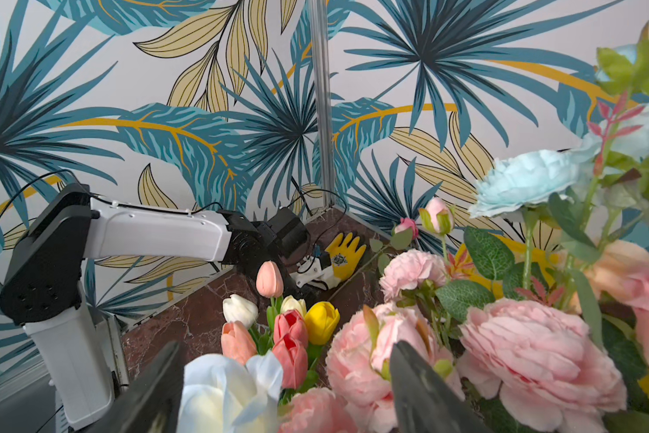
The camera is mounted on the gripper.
How far from the camera would you say the pink peony at pixel <532, 352> is in inches?
6.5 inches
Q: lateral offset of the pale pink bloom at pixel <415, 266> from the end effector's fingertips. Measure in inches.
Right by 4.8 inches
what's the forward distance to the pale pink bloom at pixel <415, 266> from the fingertips along the gripper's axis
Measure in inches.
6.3 inches
